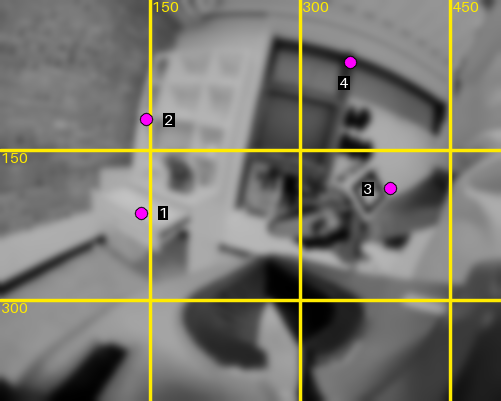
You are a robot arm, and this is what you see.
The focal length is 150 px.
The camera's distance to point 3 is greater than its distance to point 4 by 0.36 m.
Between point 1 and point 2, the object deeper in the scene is point 2.
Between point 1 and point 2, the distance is 1.06 m.
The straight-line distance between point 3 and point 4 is 1.59 m.
